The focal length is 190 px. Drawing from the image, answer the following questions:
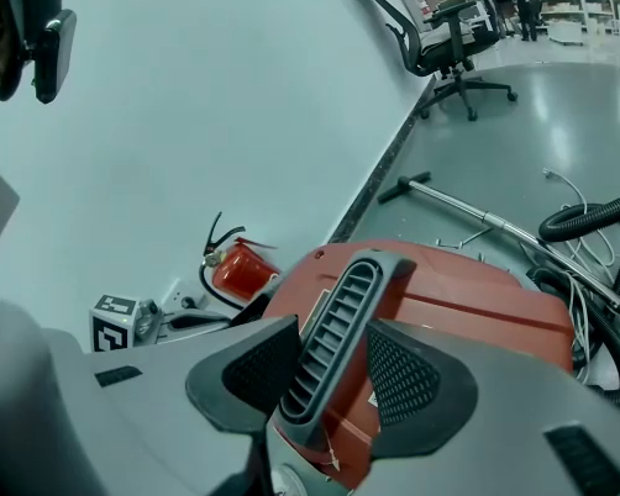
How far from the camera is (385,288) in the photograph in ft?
0.32

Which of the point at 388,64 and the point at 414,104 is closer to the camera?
the point at 388,64

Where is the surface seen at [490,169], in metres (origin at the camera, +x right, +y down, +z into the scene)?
(0.719, -0.297, 0.501)

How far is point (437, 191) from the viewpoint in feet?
1.78

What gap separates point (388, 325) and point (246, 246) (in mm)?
410

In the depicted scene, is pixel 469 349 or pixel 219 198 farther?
pixel 219 198

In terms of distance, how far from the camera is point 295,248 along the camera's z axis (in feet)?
2.15

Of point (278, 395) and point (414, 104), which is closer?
point (278, 395)

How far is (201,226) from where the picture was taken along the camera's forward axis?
470 mm

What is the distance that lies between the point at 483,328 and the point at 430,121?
1.42 metres

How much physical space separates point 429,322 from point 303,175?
0.60 m

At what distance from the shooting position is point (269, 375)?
0.301 feet

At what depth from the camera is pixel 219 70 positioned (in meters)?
0.38

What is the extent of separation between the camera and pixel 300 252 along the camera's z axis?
0.67m

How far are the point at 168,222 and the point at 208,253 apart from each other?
5.75 inches

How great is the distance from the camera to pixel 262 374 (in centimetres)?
8.6

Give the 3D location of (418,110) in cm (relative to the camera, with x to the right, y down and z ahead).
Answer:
(77.9, -100.1, 100.4)

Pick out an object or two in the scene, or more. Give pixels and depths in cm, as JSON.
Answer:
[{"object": "handle", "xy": [346, 290], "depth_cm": 11.1}]
